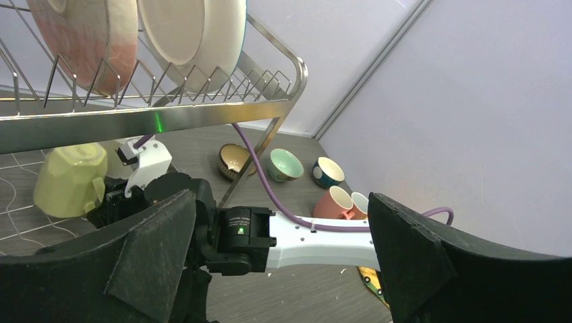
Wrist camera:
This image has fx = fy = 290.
Swinging the camera to the right, is the white round dish near (88, 28) lost from view later or earlier than the middle of the current shot?
(A) later
(B) earlier
Answer: B
For someone being photographed and looking back at this camera, is the white round dish near (88, 28) on their left or right?
(A) left
(B) right
Answer: B
